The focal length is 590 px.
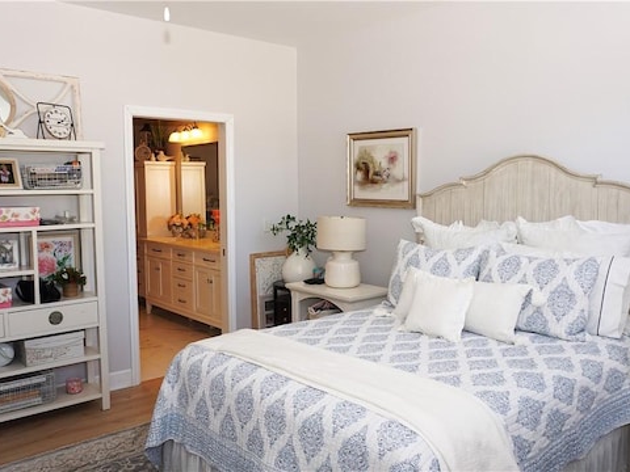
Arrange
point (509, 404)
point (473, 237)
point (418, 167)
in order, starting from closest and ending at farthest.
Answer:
point (509, 404), point (473, 237), point (418, 167)

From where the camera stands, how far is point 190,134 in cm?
646

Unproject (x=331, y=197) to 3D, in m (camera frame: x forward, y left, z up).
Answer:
(4.80, -0.13, 0.31)

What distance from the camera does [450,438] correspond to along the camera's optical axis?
1.81m

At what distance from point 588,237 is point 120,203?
2.91m

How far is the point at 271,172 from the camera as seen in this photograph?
4.91 metres

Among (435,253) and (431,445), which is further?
(435,253)

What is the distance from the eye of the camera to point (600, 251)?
293cm

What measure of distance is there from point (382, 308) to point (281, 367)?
1.19 meters

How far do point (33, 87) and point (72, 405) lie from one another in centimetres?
201

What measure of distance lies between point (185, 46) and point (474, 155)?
2201mm

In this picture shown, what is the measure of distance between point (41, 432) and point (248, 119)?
267 centimetres

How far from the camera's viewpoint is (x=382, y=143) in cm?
432

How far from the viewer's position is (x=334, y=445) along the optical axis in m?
1.89

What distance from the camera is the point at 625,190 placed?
3.05 metres

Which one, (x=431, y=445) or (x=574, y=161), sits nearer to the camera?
(x=431, y=445)

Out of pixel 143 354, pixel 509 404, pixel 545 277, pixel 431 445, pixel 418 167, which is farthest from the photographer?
pixel 143 354

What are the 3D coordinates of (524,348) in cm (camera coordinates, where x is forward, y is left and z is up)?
(261, -92, -49)

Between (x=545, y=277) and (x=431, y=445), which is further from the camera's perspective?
(x=545, y=277)

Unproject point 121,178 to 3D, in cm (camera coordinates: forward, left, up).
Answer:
(402, 132, 39)

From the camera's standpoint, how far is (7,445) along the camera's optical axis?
324 cm

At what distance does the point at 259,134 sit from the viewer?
481 centimetres

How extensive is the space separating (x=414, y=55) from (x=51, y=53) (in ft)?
7.75
